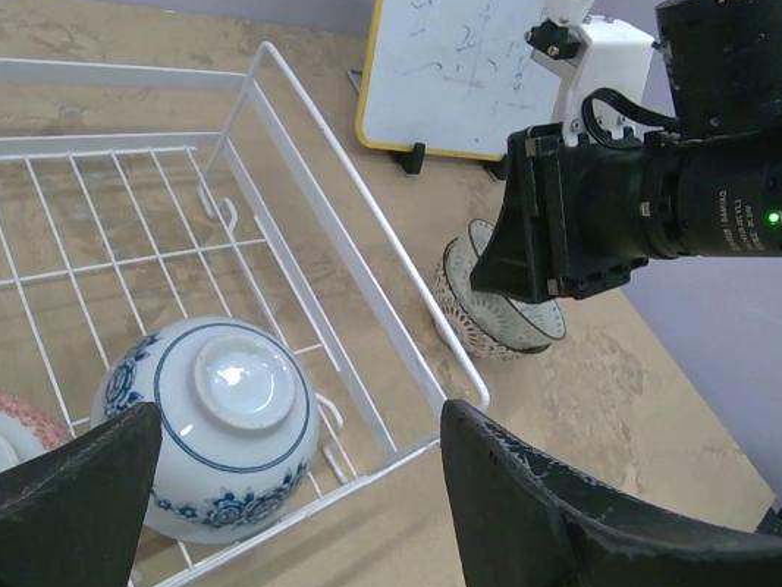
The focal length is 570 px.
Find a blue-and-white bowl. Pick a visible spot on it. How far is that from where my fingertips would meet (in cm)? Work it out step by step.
Where the fingertips would meet: pixel (300, 413), depth: about 14.8 cm
Blue-and-white bowl: pixel (234, 396), depth: about 25.3 cm
Ahead = object depth - fingertip depth = 25.3 - 14.8 = 10.5 cm
Right of the fingertips: about -3.5 cm
Down from the fingertips: about 1.0 cm
Total distance = sqrt(ahead^2 + right^2 + down^2) = sqrt(10.5^2 + (-3.5)^2 + 1.0^2) = 11.1 cm
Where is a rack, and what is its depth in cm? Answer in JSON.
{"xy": [182, 188], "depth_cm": 44.1}
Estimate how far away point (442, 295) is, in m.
0.44
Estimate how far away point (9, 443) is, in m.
0.20
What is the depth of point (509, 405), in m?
0.48
